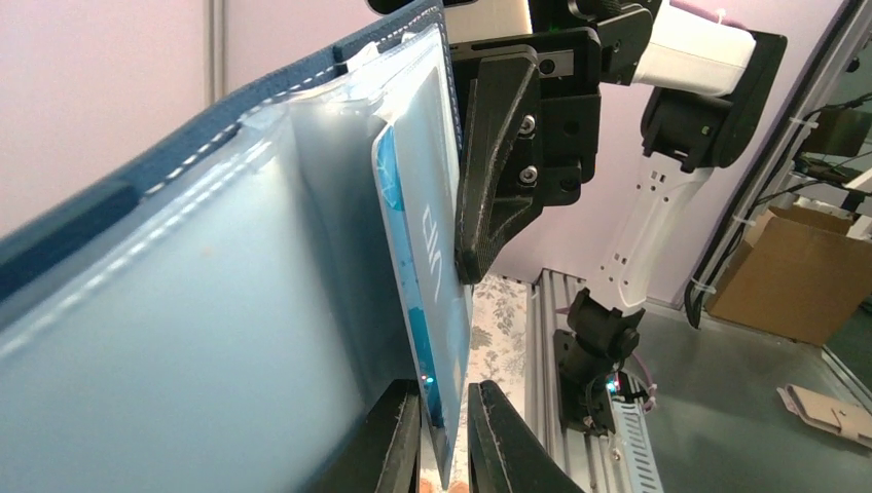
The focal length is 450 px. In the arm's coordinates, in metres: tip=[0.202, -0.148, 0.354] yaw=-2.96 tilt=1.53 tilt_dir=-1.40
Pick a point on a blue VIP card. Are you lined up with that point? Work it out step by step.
Blue VIP card: pixel (415, 182)
Going straight down, the gripper lands at: (446, 406)
Offset right in the image ≈ -0.015 m
Offset up in the image ≈ 0.014 m
Image right, in the arm's axes = (cos(yaw), sin(yaw)) = (cos(-2.96), sin(-2.96)) = (-0.984, -0.181)
Image up, in the arm's axes = (-sin(yaw), cos(yaw)) = (0.181, -0.984)
Move = offset right × image right + offset up × image up = -0.015 × (-0.984, -0.181) + 0.014 × (0.181, -0.984) = (0.017, -0.011) m
Goal = tip + move = (0.202, -0.148) + (0.017, -0.011) = (0.219, -0.159) m
Length of the move = √(0.017² + (-0.011)²) = 0.02025 m
Lined up (within 0.02 m)? 0.02025 ≥ 0.02, so no
